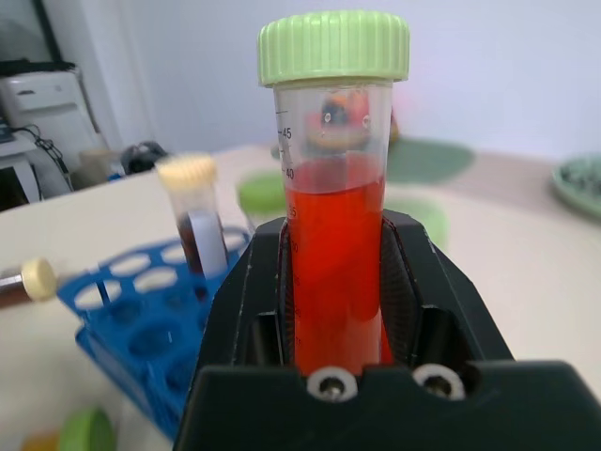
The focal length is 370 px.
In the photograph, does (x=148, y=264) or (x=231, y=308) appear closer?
(x=231, y=308)

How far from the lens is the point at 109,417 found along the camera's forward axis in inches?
8.04

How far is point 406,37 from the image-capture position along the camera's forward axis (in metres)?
0.074

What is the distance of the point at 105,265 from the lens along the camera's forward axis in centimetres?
26.5

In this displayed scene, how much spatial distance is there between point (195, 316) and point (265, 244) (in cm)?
13.5

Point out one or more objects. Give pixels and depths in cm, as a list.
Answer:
- green-capped red tube (336,215): 8.2 cm

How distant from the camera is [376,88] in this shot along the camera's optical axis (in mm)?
74

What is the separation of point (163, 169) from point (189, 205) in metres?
0.024

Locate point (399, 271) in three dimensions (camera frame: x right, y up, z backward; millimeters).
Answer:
(21, -9, -75)

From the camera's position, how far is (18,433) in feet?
0.660

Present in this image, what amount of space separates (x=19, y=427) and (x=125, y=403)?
0.057 meters

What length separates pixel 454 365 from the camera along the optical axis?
0.210ft

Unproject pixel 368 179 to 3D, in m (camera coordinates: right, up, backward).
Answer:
(0.016, 0.010, -0.081)

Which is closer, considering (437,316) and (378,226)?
(437,316)

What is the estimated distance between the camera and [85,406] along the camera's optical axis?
21.2 cm

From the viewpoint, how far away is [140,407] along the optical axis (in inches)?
7.84

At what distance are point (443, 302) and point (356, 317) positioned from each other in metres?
0.031

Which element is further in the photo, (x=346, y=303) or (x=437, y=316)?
(x=346, y=303)
